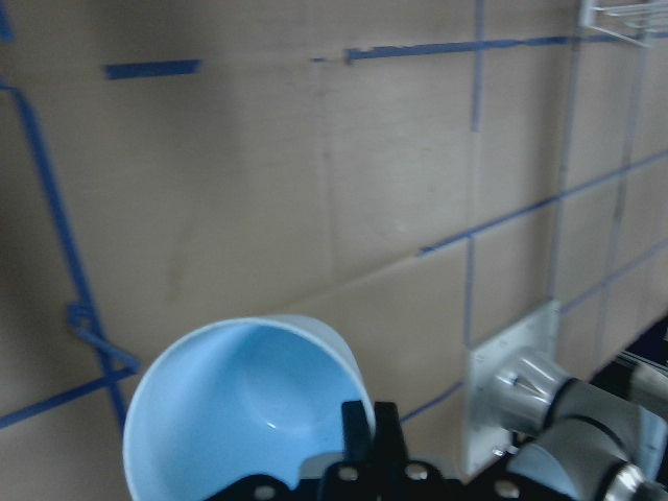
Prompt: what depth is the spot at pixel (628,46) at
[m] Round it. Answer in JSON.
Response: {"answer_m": 0.85}

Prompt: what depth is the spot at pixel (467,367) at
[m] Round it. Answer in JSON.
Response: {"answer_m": 0.78}

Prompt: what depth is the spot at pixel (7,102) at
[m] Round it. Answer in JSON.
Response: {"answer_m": 0.31}

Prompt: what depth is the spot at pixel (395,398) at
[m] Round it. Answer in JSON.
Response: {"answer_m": 0.69}

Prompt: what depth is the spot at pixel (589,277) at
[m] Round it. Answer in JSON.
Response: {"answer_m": 1.00}

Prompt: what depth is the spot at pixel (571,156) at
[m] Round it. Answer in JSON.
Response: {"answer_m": 0.82}

